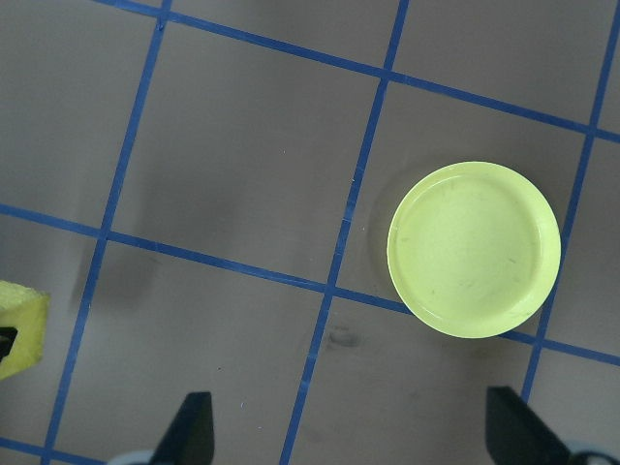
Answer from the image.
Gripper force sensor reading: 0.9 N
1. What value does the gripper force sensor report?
0.9 N
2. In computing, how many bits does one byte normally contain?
Eight bits
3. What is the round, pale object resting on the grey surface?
The round, pale object is a plate.
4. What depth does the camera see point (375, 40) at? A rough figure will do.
approx. 19 inches
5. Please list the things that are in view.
In view are a pale yellow plate, a partly visible yellow object with a black part, a grey surface with blue lines, and the dark gripper fingers.
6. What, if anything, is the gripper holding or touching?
Nothing visible
